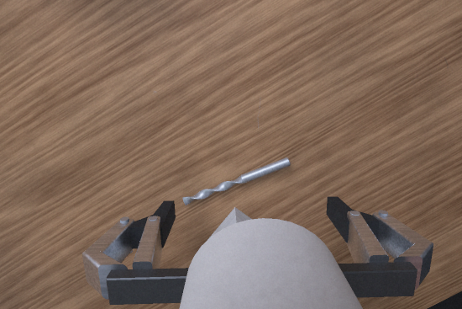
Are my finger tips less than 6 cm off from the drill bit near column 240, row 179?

yes

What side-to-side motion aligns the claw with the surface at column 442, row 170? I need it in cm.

right: 14.7

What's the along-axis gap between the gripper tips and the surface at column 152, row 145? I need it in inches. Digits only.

1.2

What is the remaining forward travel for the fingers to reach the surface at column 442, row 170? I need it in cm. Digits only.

3.7

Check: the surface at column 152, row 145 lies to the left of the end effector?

yes

